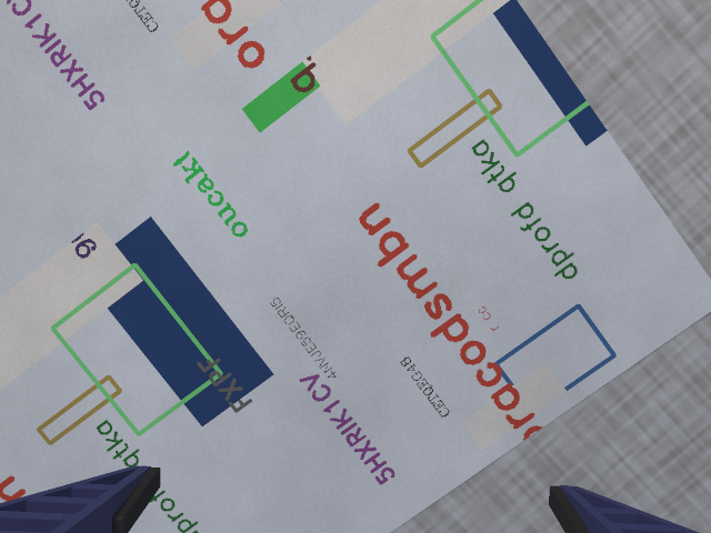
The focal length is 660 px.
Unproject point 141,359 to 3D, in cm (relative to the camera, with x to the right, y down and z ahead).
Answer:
(-5.9, 2.6, 18.1)

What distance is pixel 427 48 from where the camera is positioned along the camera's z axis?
169 mm

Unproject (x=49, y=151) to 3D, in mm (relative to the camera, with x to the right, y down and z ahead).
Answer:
(-81, -31, 174)

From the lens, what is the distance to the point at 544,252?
0.574 feet

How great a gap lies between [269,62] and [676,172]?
0.11m

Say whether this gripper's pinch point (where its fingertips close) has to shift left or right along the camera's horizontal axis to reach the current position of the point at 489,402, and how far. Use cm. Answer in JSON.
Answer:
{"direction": "right", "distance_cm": 3.7}

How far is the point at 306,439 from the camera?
0.18 metres

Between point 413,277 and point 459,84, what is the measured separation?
0.05m

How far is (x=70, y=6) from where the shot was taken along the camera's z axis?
16.9cm

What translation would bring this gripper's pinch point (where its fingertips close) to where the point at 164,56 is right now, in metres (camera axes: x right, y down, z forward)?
(-0.049, -0.098, 0.040)

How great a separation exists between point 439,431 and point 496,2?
115 mm

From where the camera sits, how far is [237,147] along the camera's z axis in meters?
0.17

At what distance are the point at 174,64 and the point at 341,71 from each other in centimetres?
4.3

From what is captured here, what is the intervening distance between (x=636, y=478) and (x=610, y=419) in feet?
0.06

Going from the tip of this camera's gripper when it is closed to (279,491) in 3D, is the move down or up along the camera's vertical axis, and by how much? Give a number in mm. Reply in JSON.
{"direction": "down", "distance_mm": 20}

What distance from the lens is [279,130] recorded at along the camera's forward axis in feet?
0.57

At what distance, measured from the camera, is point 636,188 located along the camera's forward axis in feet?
0.57

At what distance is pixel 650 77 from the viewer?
0.17m

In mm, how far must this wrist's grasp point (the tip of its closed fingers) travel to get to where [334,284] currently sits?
61

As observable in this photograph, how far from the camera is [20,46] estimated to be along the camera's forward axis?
0.17 metres

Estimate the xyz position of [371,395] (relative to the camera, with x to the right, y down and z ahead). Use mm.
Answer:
(4, 36, 181)
